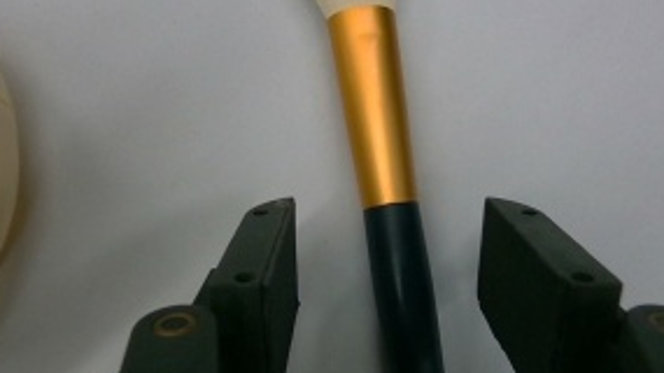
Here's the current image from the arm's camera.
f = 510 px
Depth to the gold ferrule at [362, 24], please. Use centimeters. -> about 11.4 centimeters
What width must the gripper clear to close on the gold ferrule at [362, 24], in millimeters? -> about 13 millimeters
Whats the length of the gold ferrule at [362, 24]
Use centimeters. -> about 4.4 centimeters
